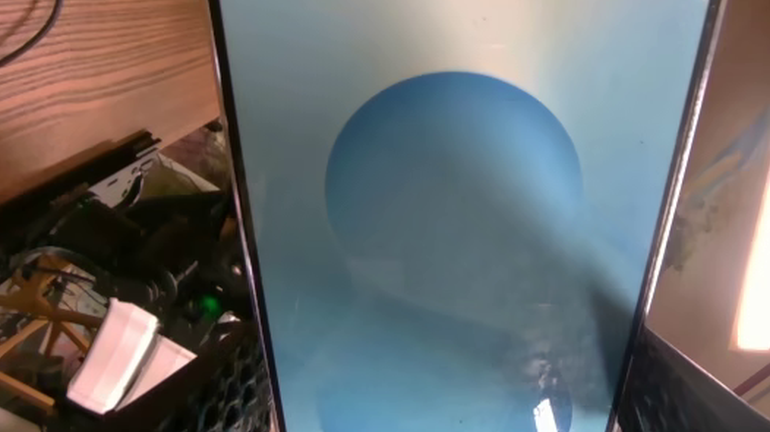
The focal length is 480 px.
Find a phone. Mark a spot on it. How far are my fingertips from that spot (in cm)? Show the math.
Where the fingertips would meet: pixel (441, 346), depth ≈ 9.5 cm
Phone: pixel (463, 51), depth ≈ 6.8 cm
Ahead = object depth − fingertip depth = 6.8 − 9.5 = -2.7 cm
Right of the fingertips ≈ 0.3 cm
Down from the fingertips ≈ -5.2 cm
Straight-line distance = √(ahead² + right² + down²) = √((-2.7)² + 0.3² + (-5.2)²) = 5.9 cm
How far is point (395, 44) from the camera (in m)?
0.068
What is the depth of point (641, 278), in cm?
8.0
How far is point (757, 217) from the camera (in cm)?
189.7
